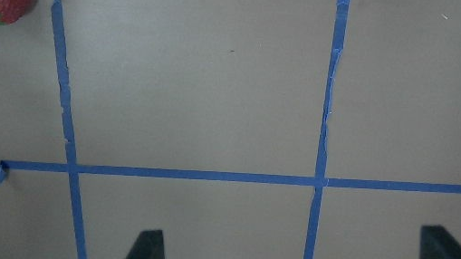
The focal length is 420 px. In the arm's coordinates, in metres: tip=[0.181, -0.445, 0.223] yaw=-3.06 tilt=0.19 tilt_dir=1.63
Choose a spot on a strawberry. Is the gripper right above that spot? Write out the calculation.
Strawberry: at (5, 3)
Spot straight below the gripper: (273, 77)
Offset right in the picture ≈ -0.216 m
Offset up in the picture ≈ 0.073 m
Picture right, in the arm's axes = (cos(yaw), sin(yaw)) = (cos(-3.06), sin(-3.06)) = (-0.997, -0.082)
Picture up, in the arm's axes = (-sin(yaw), cos(yaw)) = (0.082, -0.997)
Move = offset right × picture right + offset up × picture up = -0.216 × (-0.997, -0.082) + 0.073 × (0.082, -0.997) = (0.221, -0.055) m
Goal = tip + move = (0.181, -0.445) + (0.221, -0.055) = (0.402, -0.500) m
Length of the move = √(0.221² + (-0.055)²) = 0.228 m
Lined up (within 0.02 m)? 0.228 ≥ 0.02, so no
